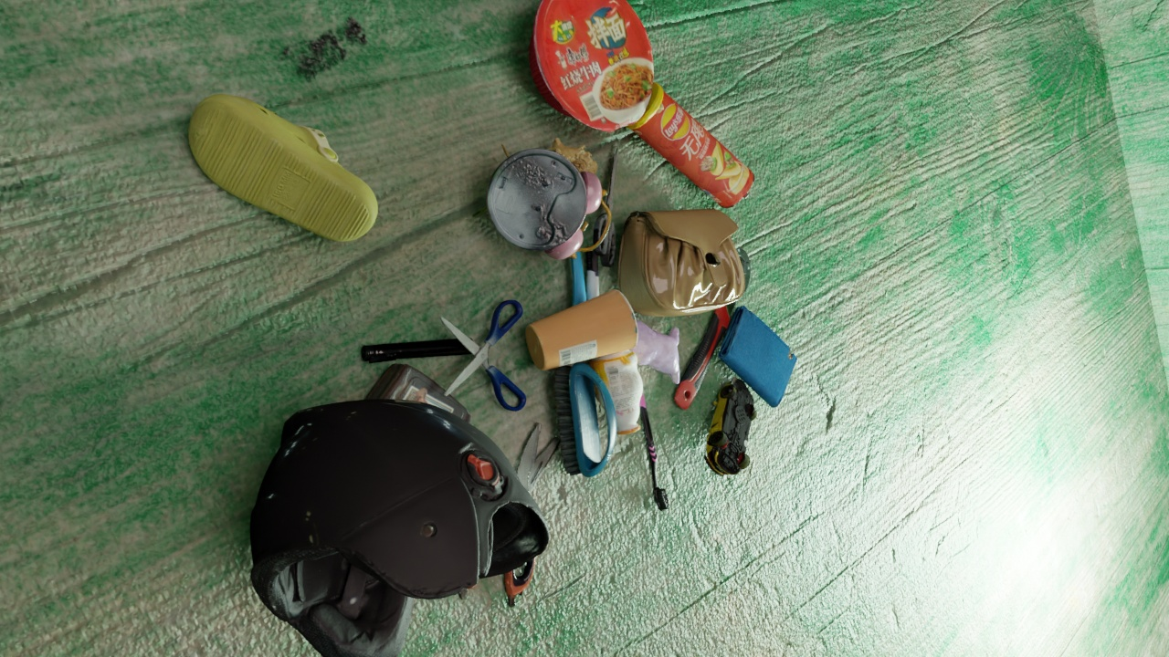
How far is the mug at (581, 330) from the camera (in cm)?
102.7
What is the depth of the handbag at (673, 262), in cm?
114.4
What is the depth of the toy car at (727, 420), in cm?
122.3
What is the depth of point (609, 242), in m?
1.089
